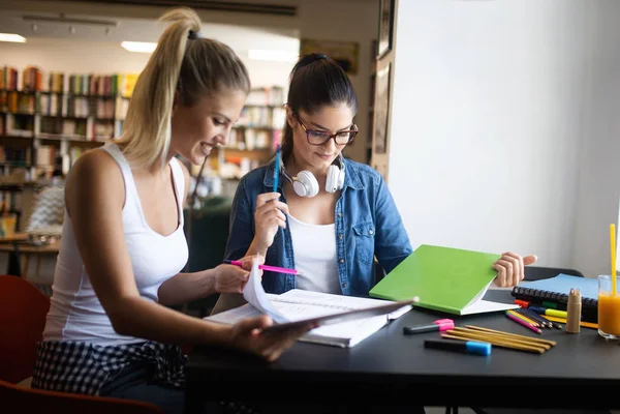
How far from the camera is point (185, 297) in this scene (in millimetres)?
1404

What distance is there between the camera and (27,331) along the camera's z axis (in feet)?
4.37

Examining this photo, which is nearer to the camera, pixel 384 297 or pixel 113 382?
pixel 113 382

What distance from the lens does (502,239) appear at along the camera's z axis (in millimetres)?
2336

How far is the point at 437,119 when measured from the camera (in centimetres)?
229

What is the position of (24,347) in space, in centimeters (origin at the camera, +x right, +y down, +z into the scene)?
(-70, 34, 133)

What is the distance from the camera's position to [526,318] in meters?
1.23

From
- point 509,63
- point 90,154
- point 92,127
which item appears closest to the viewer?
point 90,154

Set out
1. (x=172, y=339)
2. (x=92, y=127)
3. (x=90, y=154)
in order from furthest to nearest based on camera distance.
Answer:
(x=92, y=127)
(x=90, y=154)
(x=172, y=339)

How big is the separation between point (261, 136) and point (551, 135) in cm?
656

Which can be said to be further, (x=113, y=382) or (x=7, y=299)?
(x=7, y=299)

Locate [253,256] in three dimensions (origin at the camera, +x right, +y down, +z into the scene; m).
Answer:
(-0.15, 0.13, 1.41)

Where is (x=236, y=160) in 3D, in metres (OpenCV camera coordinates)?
(-1.16, -0.72, 8.55)

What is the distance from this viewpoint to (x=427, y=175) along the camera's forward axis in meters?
2.31

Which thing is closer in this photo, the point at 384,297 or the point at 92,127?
the point at 384,297

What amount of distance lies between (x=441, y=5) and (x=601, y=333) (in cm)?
157

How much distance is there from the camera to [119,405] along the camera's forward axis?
88 cm

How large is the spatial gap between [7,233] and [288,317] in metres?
4.38

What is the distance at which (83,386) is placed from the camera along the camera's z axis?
104 cm

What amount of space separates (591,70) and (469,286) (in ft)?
4.70

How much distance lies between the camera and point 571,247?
233 cm

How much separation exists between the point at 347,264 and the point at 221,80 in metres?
0.76

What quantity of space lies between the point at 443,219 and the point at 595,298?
42.5 inches
